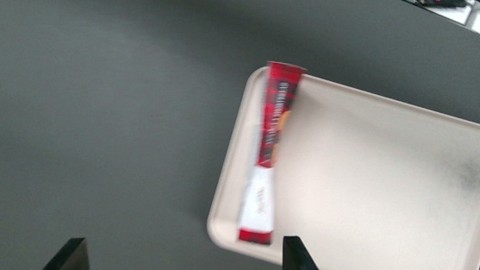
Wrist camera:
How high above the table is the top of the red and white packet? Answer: 11.1 centimeters
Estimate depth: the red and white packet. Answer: 37.5 centimeters
